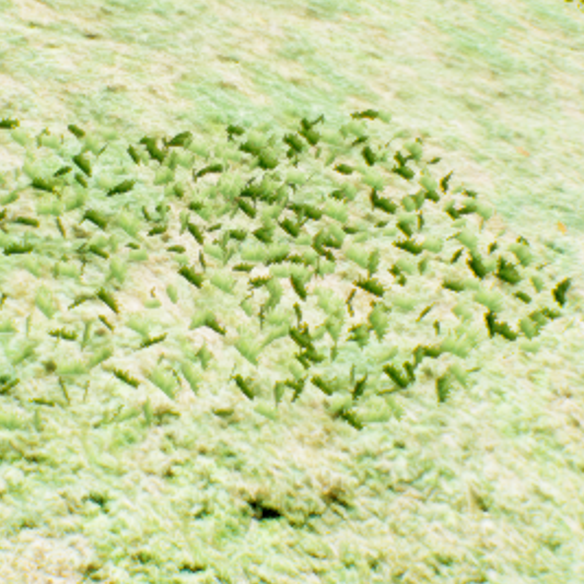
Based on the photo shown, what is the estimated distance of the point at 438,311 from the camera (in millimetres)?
2925

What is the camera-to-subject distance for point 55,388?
2.06 metres

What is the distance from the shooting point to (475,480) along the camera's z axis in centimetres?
246

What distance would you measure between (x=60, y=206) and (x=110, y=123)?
0.58 meters

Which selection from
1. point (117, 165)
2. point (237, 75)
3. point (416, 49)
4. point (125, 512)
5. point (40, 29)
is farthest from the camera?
point (416, 49)

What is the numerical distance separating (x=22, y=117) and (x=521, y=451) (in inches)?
89.5

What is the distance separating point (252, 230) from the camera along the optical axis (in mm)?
2813

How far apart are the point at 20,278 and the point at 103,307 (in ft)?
0.94

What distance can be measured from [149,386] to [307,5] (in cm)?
311

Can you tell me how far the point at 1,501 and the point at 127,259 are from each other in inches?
36.7

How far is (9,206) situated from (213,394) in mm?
990

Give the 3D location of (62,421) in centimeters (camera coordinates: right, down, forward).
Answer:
(-66, 36, 201)

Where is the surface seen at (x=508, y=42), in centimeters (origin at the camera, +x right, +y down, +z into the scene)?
(160, -188, 516)

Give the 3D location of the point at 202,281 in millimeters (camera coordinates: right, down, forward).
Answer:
(-324, -51, 2463)

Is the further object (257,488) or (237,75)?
(237,75)

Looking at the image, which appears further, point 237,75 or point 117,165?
point 237,75

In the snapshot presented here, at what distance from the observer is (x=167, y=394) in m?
2.20

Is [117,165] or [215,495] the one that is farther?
[117,165]

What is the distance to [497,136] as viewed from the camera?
13.5ft

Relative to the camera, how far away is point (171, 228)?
8.68 ft

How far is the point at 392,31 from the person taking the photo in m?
4.56

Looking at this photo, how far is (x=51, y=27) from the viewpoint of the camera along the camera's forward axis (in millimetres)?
3187

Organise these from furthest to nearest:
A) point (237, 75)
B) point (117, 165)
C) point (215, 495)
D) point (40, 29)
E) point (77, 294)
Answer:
1. point (237, 75)
2. point (40, 29)
3. point (117, 165)
4. point (77, 294)
5. point (215, 495)
